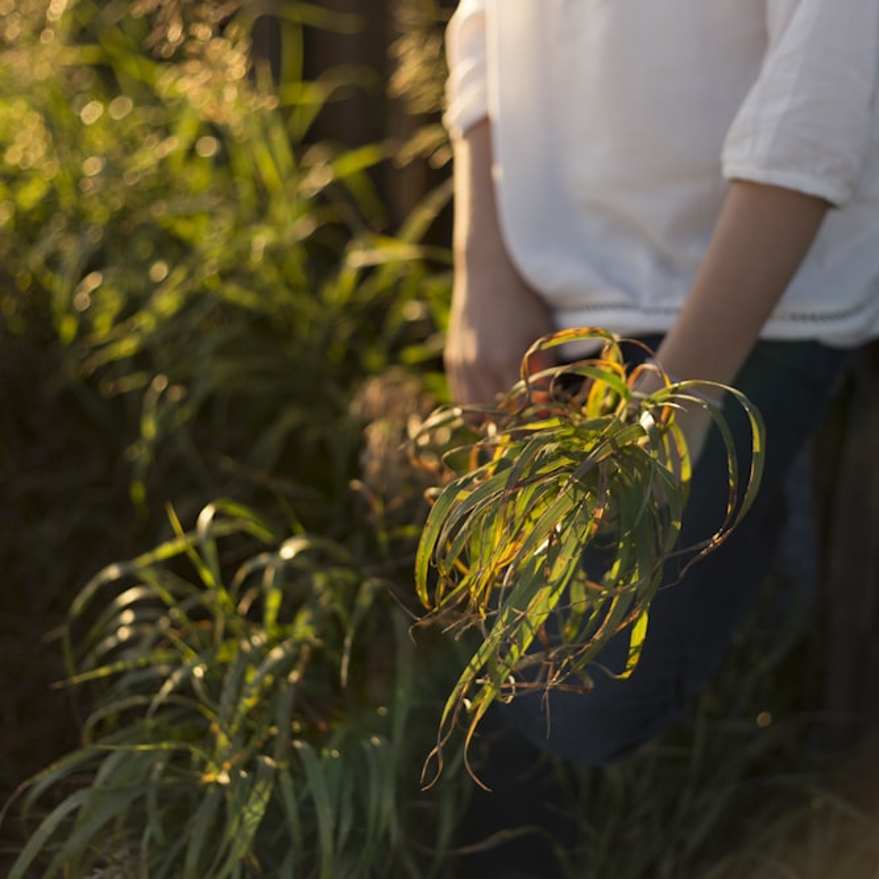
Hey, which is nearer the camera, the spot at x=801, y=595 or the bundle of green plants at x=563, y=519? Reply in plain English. Between the bundle of green plants at x=563, y=519 and the spot at x=801, y=595, the nearer to the camera turns out to be the bundle of green plants at x=563, y=519.
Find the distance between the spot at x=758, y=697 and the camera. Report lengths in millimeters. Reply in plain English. Relative to the camera, the spot at x=758, y=697 sits at a depth of 2430 millimeters.
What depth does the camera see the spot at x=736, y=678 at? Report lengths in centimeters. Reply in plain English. The camera sees the spot at x=736, y=678 at a depth of 240.4 centimeters.
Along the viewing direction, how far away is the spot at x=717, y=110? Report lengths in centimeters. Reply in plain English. The distance between the lens and the spot at x=717, y=110 is 197.9 centimeters.
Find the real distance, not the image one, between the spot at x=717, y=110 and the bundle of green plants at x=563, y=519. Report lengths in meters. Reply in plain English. The estimated distance from the bundle of green plants at x=563, y=519 to the spot at x=717, y=110 is 0.560 meters.
